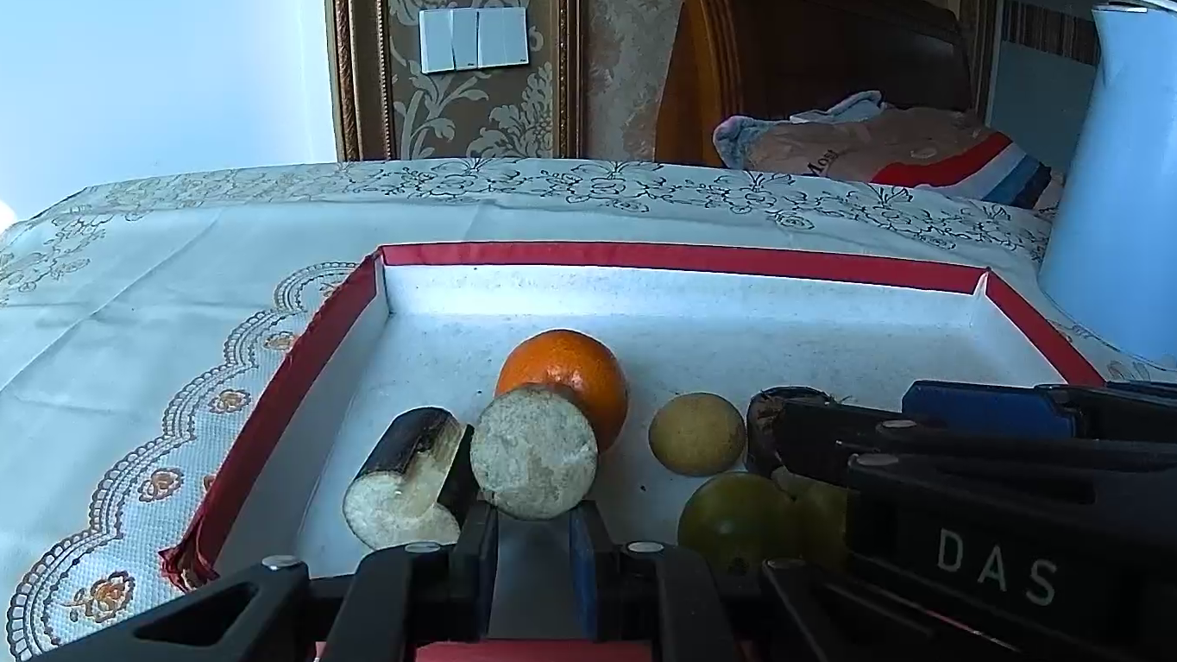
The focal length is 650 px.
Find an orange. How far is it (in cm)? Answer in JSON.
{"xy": [562, 358], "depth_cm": 20.3}
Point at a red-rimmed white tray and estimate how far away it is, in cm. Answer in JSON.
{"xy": [427, 323], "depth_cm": 29.5}
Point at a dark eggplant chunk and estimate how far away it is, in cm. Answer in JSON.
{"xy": [412, 490], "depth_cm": 16.1}
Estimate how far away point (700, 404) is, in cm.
20.4
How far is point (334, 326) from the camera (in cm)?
24.5
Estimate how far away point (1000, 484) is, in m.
0.077
